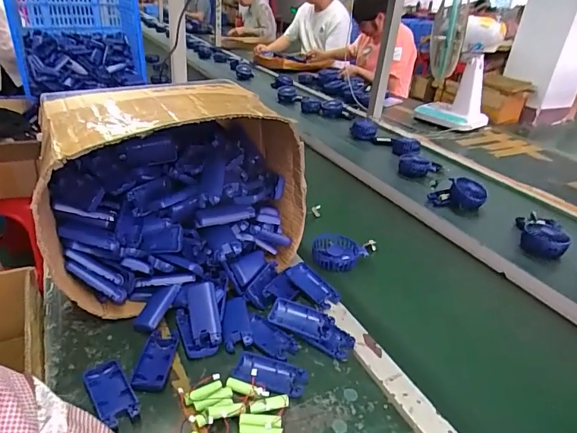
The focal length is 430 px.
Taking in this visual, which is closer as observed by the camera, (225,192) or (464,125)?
(225,192)

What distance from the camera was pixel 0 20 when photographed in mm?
1961

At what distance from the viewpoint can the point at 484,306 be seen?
0.824m

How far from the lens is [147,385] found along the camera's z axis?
54.2 centimetres

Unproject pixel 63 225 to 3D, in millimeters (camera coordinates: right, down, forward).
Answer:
(-342, 13, 631)

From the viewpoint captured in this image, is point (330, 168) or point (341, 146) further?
point (341, 146)

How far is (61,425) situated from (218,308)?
1.015 feet

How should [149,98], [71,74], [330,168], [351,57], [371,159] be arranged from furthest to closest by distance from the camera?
1. [351,57]
2. [71,74]
3. [371,159]
4. [330,168]
5. [149,98]

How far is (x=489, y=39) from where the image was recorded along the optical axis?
1504 mm

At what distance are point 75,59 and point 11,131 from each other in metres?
0.458

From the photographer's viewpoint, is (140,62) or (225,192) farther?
(140,62)

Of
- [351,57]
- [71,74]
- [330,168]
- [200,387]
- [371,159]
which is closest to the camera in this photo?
[200,387]

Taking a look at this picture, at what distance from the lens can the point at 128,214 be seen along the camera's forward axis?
0.653 m

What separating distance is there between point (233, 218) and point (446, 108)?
131.7 cm

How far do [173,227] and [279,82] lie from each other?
153.6 centimetres

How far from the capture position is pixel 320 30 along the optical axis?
107.56 inches

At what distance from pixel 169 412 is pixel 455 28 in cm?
147.0

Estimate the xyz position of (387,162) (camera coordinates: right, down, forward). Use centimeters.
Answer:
(33.2, -18.0, 144.6)

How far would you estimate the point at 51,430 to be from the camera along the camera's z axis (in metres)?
0.325

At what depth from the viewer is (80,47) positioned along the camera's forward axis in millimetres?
1722

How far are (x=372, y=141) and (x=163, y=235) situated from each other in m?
0.996

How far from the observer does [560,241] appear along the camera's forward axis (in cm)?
90.4

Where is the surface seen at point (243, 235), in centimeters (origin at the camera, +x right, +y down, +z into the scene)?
(-7.6, 3.3, 71.0)
